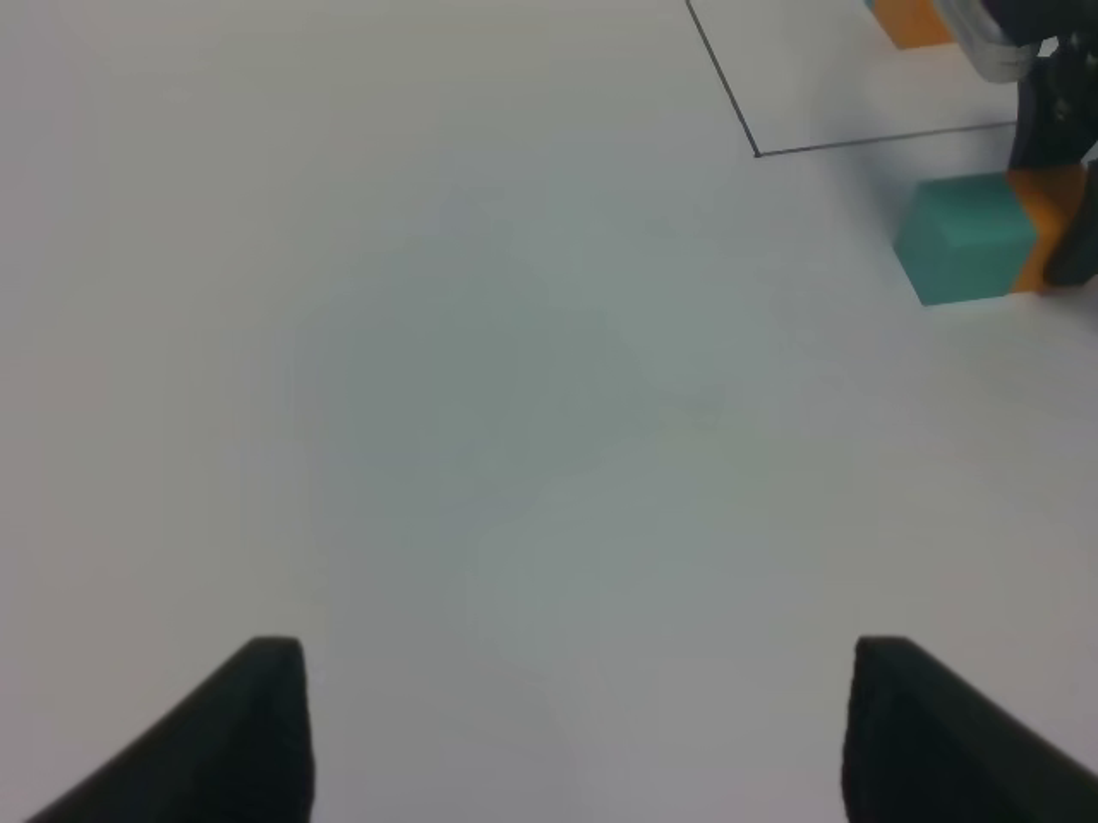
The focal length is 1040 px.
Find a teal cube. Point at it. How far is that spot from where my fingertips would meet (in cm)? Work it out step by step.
Where the fingertips would meet: at (587, 671), depth ≈ 12.4 cm
Teal cube: at (966, 239), depth ≈ 45.8 cm
Forward = object depth − fingertip depth = 45.8 − 12.4 = 33.4 cm
Right of the fingertips ≈ 17.5 cm
Down from the fingertips ≈ -10.8 cm
Total distance = √(forward² + right² + down²) = √(33.4² + 17.5² + (-10.8)²) = 39.2 cm
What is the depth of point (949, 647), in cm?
37.2
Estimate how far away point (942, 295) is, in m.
0.478
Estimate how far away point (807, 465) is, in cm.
42.0
